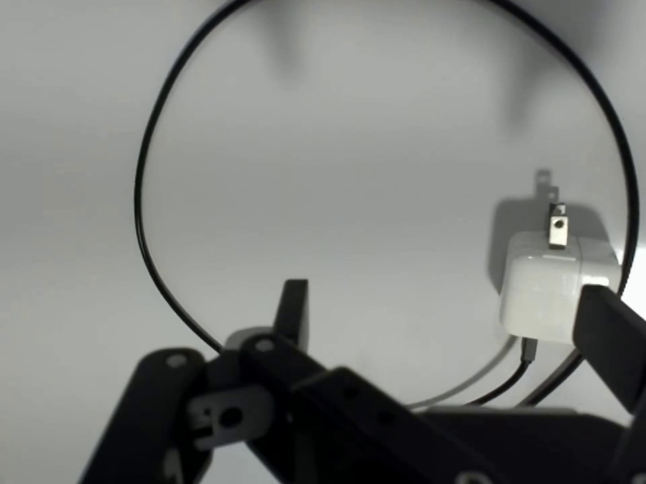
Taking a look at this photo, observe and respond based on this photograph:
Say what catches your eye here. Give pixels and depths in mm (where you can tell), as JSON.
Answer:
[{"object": "dark plug", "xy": [527, 349], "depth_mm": 242}, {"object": "cable", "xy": [140, 194]}]

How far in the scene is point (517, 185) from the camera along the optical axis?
22.6 centimetres

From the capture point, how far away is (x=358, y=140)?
243 millimetres

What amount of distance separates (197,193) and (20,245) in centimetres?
15.5

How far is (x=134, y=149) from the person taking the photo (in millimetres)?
288

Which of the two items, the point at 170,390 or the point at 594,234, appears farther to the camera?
the point at 594,234

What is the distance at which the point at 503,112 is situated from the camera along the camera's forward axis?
215 millimetres

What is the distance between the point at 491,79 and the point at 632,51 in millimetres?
54

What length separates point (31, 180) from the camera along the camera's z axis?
1.062 feet

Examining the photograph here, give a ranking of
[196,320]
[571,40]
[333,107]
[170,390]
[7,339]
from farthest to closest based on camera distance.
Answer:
[7,339], [196,320], [333,107], [571,40], [170,390]

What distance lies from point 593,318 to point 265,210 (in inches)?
7.07

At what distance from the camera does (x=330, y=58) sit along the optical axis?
230mm

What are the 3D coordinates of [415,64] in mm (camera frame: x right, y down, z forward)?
(41, -79, 218)

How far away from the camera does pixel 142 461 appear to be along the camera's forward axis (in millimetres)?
82

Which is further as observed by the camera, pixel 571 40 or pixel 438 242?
pixel 438 242

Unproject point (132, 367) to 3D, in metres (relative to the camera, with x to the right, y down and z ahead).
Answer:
(-0.141, 0.094, 0.379)

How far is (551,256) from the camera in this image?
0.689ft

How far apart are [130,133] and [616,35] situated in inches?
9.55
